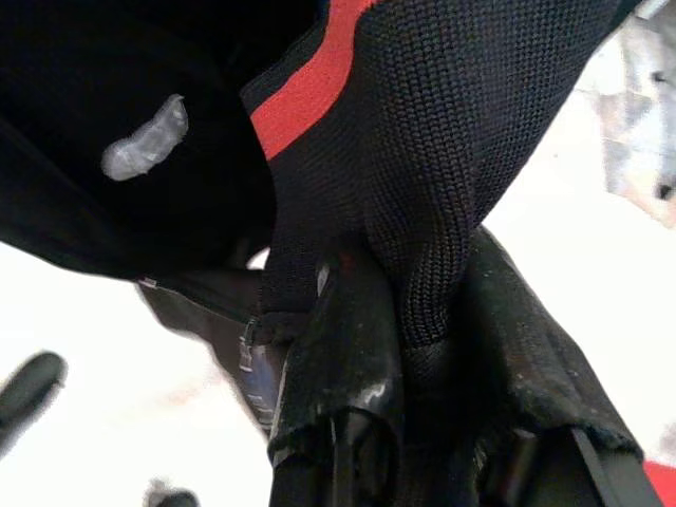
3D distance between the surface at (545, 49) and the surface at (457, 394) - 54 mm
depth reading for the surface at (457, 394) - 65 mm
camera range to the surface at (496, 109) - 63 mm
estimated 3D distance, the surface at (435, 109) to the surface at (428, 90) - 3 mm
